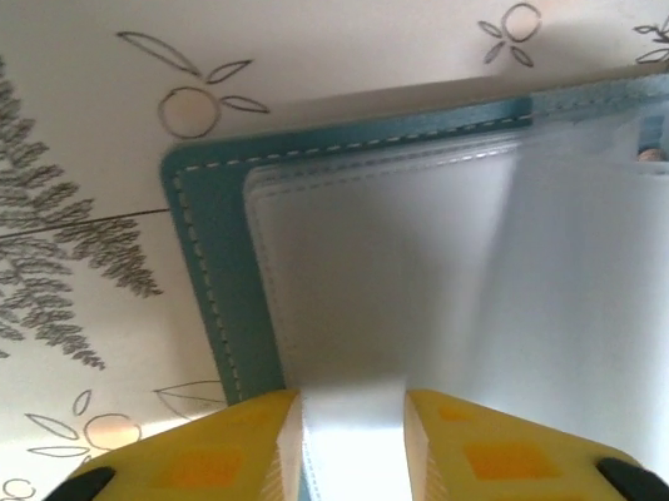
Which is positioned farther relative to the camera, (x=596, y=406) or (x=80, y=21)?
(x=596, y=406)

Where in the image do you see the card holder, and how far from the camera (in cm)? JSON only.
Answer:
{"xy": [209, 268], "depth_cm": 8.4}

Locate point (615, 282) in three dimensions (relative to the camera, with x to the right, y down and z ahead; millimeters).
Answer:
(53, 6, 91)

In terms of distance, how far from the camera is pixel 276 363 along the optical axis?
0.093 metres

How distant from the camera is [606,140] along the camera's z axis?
0.080 m

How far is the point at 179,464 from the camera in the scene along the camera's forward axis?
0.233ft

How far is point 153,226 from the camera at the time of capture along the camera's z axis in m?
0.080

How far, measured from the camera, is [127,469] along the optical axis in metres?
0.065

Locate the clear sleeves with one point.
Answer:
(367, 257)

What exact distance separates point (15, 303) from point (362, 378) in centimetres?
6.3

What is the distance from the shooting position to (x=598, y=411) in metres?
0.105

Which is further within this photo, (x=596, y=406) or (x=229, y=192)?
(x=596, y=406)

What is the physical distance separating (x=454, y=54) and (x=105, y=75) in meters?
0.051

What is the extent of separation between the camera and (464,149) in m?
0.079

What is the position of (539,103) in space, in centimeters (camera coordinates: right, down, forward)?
(3.3, -2.4, 7.6)

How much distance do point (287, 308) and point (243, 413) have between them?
0.74 inches

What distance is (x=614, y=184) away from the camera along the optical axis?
8.2cm

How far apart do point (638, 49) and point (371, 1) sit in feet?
0.147
